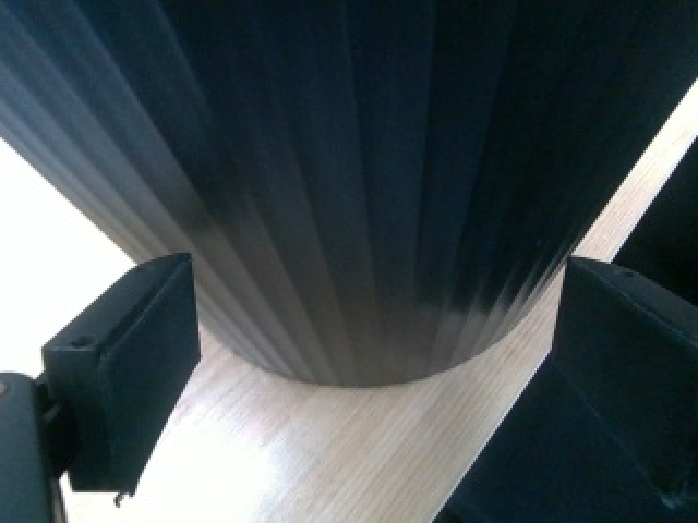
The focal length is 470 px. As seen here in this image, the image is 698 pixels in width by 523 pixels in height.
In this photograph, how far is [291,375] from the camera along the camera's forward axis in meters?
0.18

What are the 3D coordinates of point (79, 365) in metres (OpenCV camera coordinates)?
(-0.038, 0.014, 0.064)

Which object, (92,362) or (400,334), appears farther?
(400,334)

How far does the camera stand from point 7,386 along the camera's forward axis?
6.2 cm

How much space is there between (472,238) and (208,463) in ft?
0.48

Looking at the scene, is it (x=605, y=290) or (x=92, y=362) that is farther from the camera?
(x=605, y=290)

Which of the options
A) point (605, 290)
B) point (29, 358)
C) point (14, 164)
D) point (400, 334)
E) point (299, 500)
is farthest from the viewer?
point (14, 164)

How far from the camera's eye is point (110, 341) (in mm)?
68

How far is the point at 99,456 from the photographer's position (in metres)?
0.07

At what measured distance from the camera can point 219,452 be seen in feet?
0.61

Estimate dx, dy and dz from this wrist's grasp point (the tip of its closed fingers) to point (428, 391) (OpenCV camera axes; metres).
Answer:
(0.025, 0.045, 0.077)

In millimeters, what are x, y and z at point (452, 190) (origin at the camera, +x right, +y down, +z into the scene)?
(19, -13, 87)

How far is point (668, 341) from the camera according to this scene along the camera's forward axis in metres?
0.07

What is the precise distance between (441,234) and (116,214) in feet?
0.21

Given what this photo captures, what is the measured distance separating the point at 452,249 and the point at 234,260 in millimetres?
44

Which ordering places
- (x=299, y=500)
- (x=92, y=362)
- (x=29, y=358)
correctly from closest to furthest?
(x=92, y=362) < (x=299, y=500) < (x=29, y=358)

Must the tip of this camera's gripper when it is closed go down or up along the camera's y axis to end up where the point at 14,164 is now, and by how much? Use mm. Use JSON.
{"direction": "up", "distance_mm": 67}

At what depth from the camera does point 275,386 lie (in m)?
0.20

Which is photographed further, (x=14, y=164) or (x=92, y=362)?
(x=14, y=164)

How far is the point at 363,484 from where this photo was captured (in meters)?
0.17

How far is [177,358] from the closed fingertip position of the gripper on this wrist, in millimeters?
47

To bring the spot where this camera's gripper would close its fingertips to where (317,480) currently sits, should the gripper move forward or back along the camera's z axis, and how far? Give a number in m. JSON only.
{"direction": "forward", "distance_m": 0.063}

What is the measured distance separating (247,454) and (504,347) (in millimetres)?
112

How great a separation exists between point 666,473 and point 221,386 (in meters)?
0.16

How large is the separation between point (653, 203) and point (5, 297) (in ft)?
1.07

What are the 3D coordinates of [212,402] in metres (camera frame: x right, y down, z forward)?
(-0.057, 0.059, 0.196)

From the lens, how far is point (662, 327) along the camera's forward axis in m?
0.07
